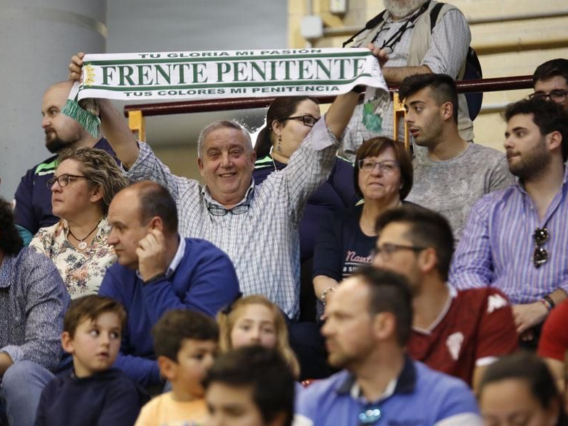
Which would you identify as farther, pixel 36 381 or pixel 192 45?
pixel 192 45

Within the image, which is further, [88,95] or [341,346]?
[88,95]

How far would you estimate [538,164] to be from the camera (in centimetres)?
986

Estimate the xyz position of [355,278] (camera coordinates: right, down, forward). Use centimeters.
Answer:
(20, 18, 685)

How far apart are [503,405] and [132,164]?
495 centimetres

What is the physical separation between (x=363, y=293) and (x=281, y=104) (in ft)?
18.6

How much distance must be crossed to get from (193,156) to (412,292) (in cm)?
1104

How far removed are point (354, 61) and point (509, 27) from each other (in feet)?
19.4

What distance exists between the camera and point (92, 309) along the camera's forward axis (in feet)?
28.2

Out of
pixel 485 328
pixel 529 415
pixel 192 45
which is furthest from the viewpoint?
pixel 192 45

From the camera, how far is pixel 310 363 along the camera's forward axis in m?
9.71

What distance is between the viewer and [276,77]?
1041 centimetres

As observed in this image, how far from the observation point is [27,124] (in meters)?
14.9

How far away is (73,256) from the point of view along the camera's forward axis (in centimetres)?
1083

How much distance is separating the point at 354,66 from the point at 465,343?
109 inches

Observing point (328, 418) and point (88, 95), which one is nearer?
point (328, 418)

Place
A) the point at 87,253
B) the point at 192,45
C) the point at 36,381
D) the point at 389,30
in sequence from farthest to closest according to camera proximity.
1. the point at 192,45
2. the point at 389,30
3. the point at 87,253
4. the point at 36,381

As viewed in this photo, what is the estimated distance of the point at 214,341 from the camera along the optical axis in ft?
26.7

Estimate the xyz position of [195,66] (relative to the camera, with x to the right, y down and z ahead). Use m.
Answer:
(-0.38, -0.63, 10.58)

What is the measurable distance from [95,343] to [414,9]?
5.02 metres

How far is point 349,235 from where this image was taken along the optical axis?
33.8ft

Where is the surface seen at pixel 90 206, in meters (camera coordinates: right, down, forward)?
(-0.87, -0.03, 11.06)

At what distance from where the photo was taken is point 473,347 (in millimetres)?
7651
